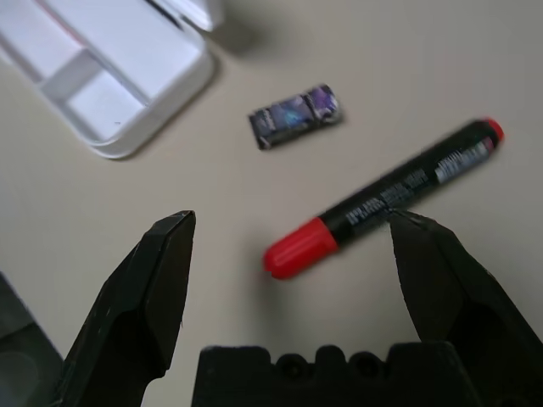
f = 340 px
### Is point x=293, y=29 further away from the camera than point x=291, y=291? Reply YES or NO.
YES

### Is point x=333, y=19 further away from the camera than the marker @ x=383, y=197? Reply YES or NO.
YES

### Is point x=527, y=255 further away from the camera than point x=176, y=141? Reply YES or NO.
NO

